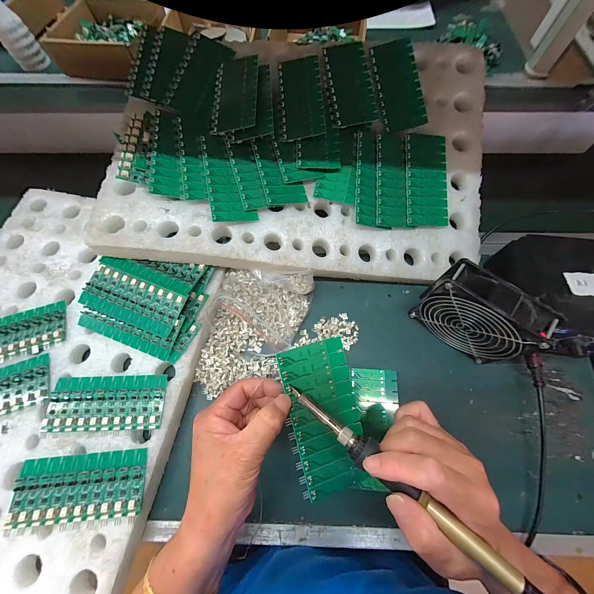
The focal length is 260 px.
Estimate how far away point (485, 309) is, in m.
0.309
